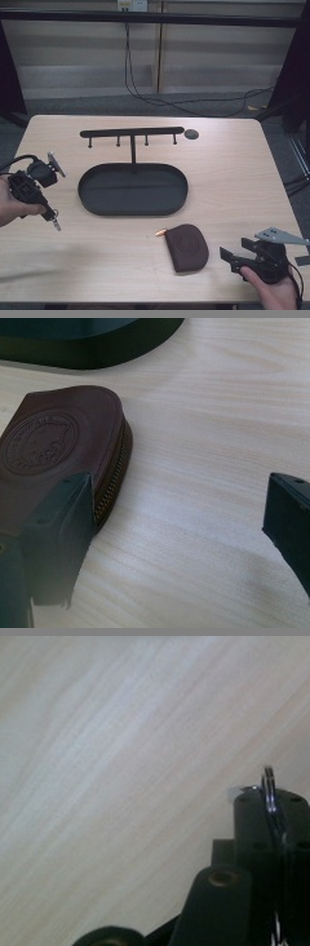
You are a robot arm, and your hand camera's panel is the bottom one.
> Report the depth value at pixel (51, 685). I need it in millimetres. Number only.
218
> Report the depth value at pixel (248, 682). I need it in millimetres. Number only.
205
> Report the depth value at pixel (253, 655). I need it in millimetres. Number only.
202
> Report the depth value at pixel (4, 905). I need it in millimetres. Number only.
244
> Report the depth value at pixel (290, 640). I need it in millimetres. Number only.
198
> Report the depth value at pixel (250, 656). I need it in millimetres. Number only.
203
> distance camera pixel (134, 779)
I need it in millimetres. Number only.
222
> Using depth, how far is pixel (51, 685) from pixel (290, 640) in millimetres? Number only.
137
